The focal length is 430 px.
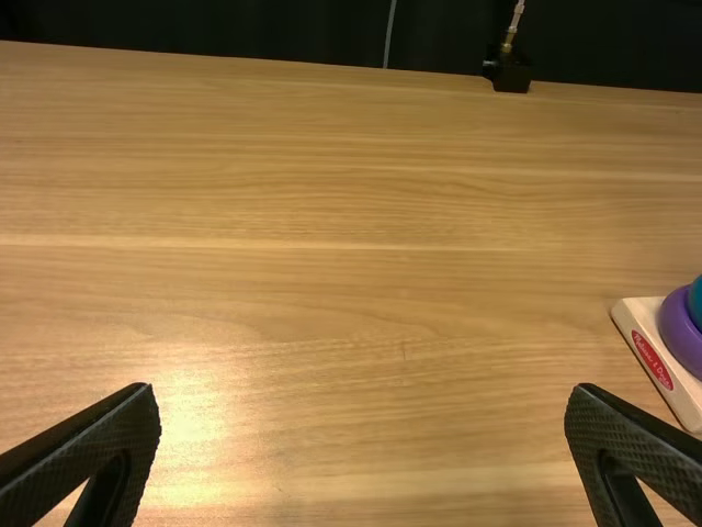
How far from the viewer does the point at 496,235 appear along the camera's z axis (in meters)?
0.339

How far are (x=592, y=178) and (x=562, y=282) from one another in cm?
17.0

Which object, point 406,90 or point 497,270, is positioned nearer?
point 497,270

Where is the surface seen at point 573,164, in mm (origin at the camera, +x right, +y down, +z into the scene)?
(223, -99, 435)

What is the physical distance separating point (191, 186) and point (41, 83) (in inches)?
9.93

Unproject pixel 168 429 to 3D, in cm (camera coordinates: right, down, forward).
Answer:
(-9.0, 8.1, 20.5)

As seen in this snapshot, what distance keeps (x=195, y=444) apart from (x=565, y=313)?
0.781 ft

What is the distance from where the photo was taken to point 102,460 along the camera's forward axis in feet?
0.209

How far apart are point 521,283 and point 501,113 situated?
0.926 ft

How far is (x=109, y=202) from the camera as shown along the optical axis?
32.0cm

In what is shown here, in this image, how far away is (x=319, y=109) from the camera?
465 millimetres

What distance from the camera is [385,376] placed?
9.39 inches

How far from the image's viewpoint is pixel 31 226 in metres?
0.293

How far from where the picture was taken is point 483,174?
0.403 meters

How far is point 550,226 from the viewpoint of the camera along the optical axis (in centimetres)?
35.5

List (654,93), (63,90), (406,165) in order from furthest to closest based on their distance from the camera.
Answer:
(654,93), (63,90), (406,165)

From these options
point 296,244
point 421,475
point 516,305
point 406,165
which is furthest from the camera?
point 406,165

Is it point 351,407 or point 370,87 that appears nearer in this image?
point 351,407

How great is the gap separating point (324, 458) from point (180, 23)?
544 millimetres

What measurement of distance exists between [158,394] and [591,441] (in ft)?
0.672

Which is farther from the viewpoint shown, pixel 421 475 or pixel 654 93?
pixel 654 93

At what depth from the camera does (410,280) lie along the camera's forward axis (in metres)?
0.294

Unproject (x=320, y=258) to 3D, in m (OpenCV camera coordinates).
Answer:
(-0.024, -0.002, 0.300)
